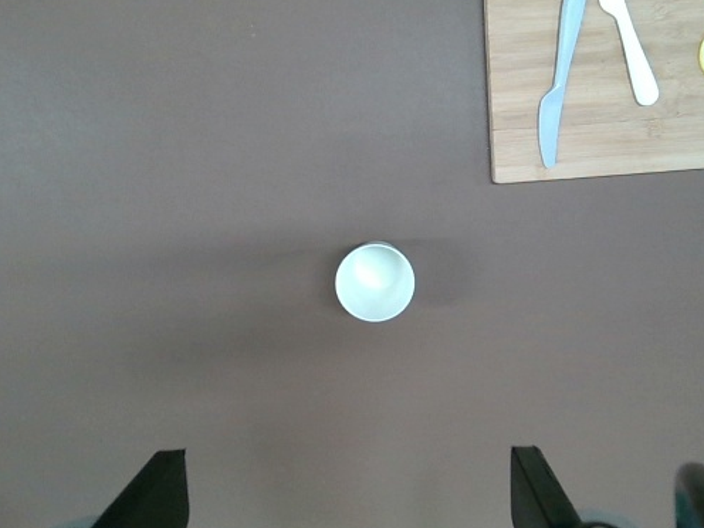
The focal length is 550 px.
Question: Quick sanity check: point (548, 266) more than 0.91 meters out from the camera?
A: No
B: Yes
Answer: A: No

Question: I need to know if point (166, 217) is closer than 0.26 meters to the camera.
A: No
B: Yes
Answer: A: No

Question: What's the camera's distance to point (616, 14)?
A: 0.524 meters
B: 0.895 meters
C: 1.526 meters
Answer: A: 0.524 meters

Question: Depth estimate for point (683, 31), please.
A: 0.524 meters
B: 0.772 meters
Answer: A: 0.524 meters

